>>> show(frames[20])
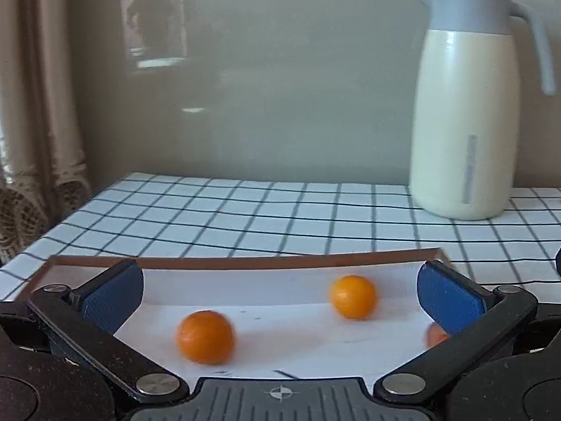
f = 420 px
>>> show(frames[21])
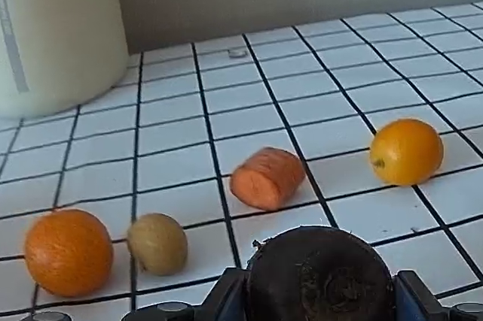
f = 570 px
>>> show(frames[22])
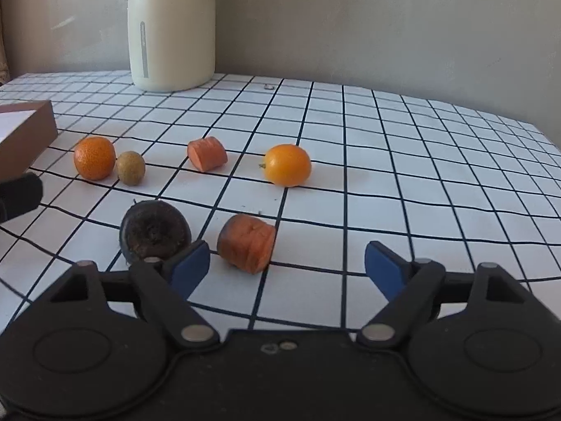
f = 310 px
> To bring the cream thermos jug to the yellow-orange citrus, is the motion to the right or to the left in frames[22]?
right
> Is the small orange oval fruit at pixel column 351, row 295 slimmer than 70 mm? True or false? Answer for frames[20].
true
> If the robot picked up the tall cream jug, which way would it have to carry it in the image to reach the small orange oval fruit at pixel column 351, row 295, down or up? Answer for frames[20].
down
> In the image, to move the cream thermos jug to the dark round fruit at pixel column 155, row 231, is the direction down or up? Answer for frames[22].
down
